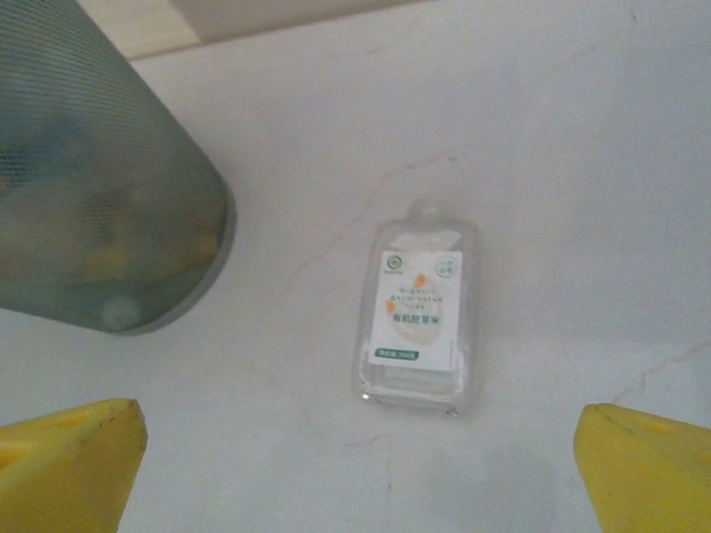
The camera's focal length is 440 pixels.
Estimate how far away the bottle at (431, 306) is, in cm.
31.2
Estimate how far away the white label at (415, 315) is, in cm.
32.1
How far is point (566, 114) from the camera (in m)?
0.39
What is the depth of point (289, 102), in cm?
50.3
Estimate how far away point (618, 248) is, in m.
0.33
